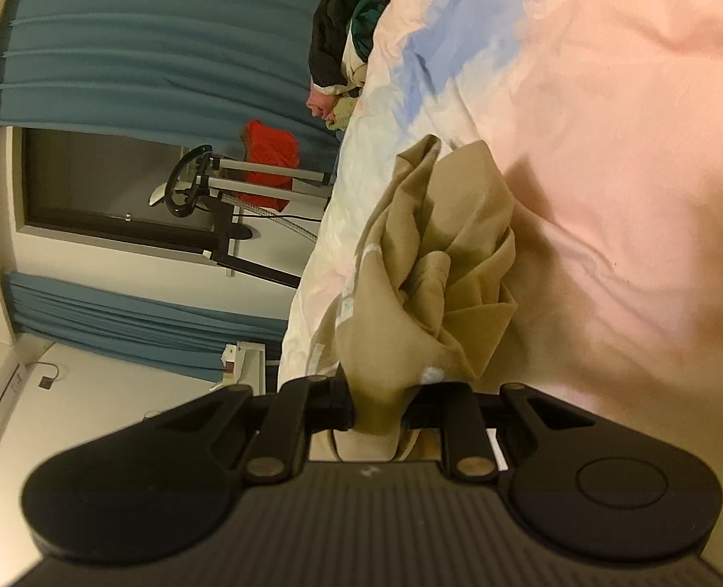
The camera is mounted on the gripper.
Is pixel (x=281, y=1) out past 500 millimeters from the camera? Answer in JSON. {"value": true}
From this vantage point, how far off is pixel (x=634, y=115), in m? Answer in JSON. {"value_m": 0.104}
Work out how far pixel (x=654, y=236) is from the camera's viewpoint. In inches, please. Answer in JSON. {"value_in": 3.9}
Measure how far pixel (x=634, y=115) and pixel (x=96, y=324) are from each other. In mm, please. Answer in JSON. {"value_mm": 2747}
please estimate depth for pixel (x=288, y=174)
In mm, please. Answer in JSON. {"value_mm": 1188}
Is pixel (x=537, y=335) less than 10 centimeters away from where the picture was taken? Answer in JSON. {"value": false}
